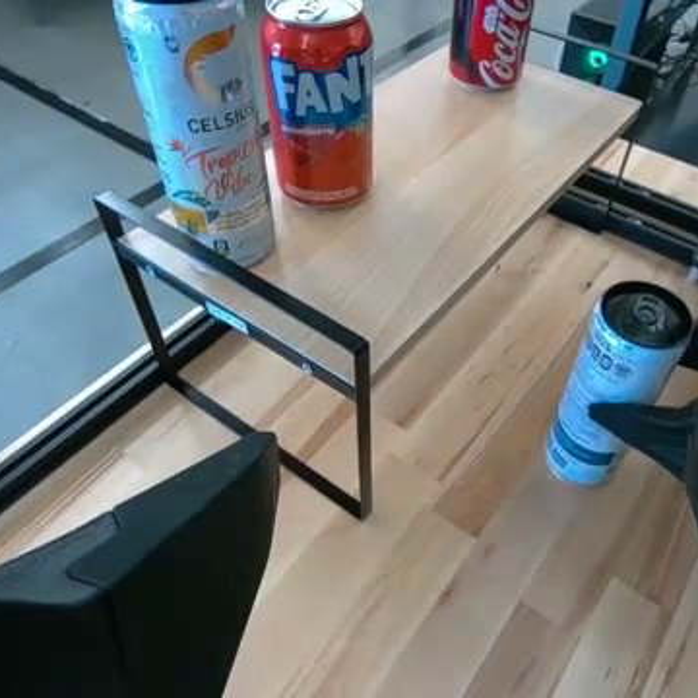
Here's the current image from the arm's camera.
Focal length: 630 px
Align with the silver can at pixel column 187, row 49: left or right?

Left

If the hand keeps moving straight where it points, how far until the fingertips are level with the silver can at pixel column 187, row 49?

Approximately 21.2 centimetres

